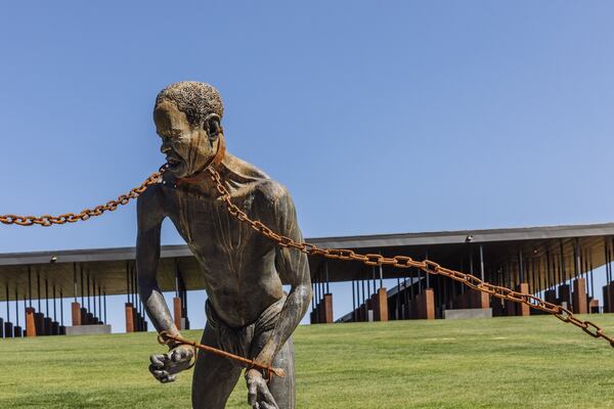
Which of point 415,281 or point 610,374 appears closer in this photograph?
point 610,374

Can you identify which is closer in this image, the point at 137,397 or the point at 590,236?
the point at 137,397

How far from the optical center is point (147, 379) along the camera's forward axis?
17828 millimetres

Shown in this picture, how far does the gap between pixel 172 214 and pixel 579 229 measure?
35.2 m

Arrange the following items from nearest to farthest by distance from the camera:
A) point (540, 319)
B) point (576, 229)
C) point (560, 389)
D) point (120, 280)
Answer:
point (560, 389) < point (540, 319) < point (576, 229) < point (120, 280)

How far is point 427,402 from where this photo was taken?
13695 mm

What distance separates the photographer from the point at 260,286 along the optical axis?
631 cm

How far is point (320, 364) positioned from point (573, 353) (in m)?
4.74

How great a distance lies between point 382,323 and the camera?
3400 cm

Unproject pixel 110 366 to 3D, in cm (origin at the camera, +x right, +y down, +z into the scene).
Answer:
(-375, 308, 2048)

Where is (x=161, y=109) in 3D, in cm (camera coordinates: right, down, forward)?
(-79, -51, 585)

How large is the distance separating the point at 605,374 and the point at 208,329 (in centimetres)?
1078

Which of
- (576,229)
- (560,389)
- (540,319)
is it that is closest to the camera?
(560,389)

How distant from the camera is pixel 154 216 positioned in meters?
6.28

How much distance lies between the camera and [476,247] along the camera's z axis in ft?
143

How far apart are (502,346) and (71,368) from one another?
867 cm

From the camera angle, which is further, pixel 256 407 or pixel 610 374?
pixel 610 374

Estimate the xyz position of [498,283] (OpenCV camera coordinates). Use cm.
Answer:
(1057, 437, 5931)

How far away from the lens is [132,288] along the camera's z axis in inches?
1918

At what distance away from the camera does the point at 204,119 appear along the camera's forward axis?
588cm

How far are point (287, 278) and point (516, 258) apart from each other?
43.9 meters

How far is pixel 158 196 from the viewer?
20.5 ft

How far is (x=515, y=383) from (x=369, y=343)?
29.7 ft
